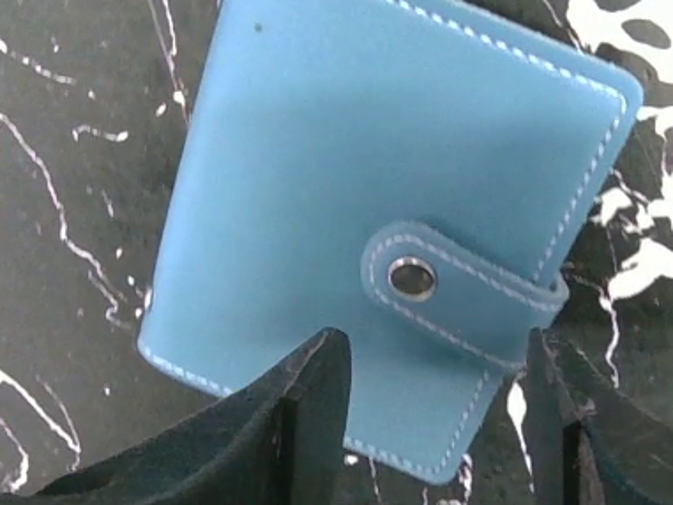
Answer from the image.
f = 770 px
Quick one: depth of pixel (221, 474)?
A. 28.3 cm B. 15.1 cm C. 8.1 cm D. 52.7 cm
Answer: C
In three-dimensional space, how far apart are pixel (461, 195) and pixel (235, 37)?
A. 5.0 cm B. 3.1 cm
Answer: A
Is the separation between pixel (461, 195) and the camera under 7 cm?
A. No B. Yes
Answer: A
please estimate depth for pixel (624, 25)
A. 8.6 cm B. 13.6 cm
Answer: B
